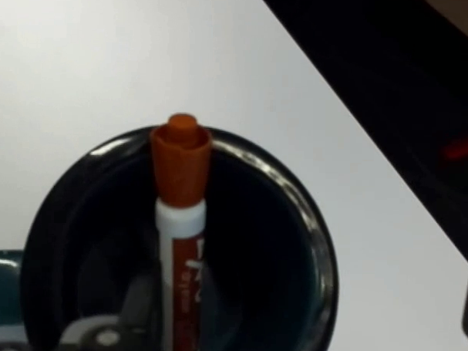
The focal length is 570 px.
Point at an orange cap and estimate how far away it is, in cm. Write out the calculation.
Location: (180, 138)
Edge pixels: (178, 114), (188, 206)
Size in pixels = √((188 - 178)² + (206 - 114)²) = 93 px
Actual size ≈ 3.0 cm
Distance = focal length · actual size / size in pixels = 570 · 3.0 / 93 = 18.4 cm
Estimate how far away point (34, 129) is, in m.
0.27
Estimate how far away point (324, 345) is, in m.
0.18
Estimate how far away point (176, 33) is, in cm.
28.7
